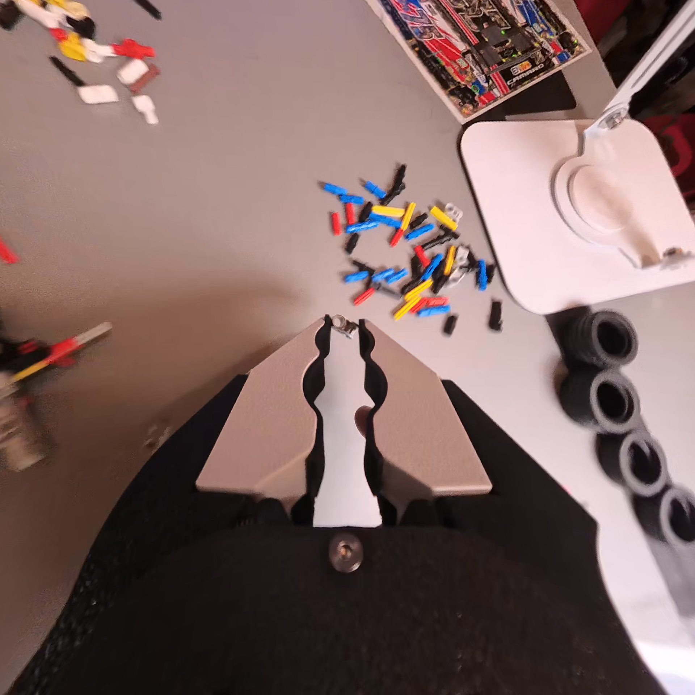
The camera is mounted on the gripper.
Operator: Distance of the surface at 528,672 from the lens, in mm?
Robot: 38
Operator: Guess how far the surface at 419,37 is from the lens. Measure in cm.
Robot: 25.2
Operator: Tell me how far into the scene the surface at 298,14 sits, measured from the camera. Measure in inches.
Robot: 9.0
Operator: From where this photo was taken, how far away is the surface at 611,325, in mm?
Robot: 214
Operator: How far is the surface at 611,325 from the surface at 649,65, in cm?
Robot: 19.2
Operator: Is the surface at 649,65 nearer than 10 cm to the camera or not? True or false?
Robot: false
